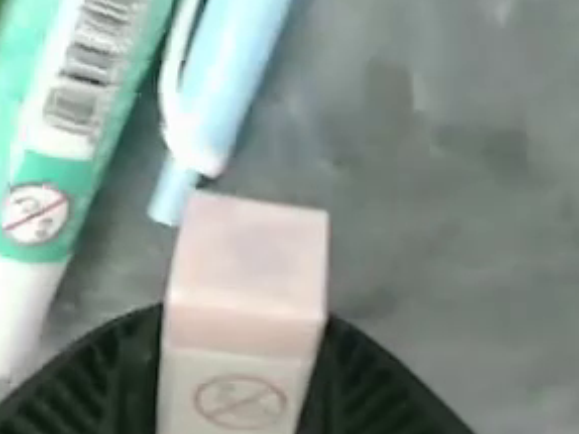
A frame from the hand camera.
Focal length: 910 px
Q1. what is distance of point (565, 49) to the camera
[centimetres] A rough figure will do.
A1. Approx. 13 cm.

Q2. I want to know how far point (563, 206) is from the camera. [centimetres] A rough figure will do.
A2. Approx. 14 cm.

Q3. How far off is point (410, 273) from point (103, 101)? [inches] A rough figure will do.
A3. Approx. 2 in.

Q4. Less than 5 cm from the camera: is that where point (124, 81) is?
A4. No.

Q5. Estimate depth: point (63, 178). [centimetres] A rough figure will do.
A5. Approx. 12 cm.

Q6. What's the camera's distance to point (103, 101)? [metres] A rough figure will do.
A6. Approx. 0.12 m.

